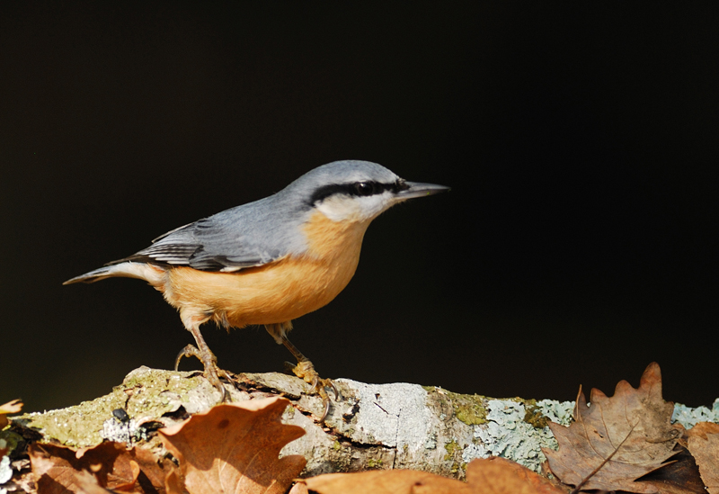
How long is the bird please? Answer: 13.2 cm
